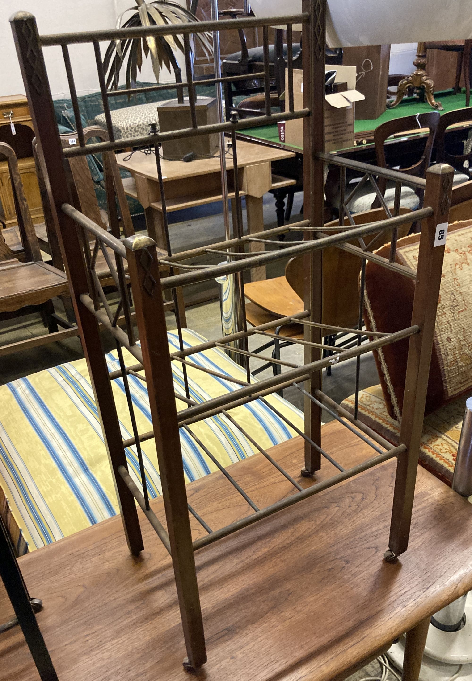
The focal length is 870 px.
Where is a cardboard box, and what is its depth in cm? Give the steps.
Position in the image: (331, 111)
Endpoints: (302, 147), (355, 66)
Size in pixels = √((355 − 302)² + (147 − 66)²) = 97 px
True size ≈ 36.9 cm
Depth = focal length × true size ÷ size in pixels = 870 × 36.9 ÷ 97 = 331.0 cm
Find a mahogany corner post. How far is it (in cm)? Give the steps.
Position in the image: (75, 256)
Endpoints: (22, 11), (136, 551)
Size in pixels = √((136 − 22)² + (551 − 11)²) = 552 px
True size ≈ 100.6 cm
Depth = focal length × true size ÷ size in pixels = 870 × 100.6 ÷ 552 = 158.6 cm
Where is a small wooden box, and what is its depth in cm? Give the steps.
Position in the image: (184, 120)
Endpoints: (173, 158), (202, 99)
Size in pixels = √((202 − 173)² + (158 − 99)²) = 66 px
True size ≈ 20.4 cm
Depth = focal length × true size ÷ size in pixels = 870 × 20.4 ÷ 66 = 268.9 cm
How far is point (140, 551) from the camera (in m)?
1.749
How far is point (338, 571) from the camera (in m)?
1.701
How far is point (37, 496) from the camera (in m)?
2.011
